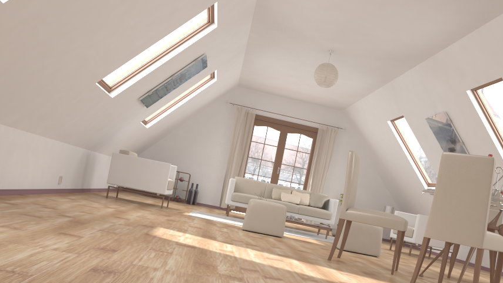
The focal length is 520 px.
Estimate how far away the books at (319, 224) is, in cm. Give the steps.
Edges: (308, 223), (327, 225)
Real span ~ 29.3 cm
Apparent span = sqrt((327 - 308)**2 + (225 - 223)**2) = 19 px
Depth = focal length * real span / apparent span = 520 * 29.3 / 19 = 801.9 cm
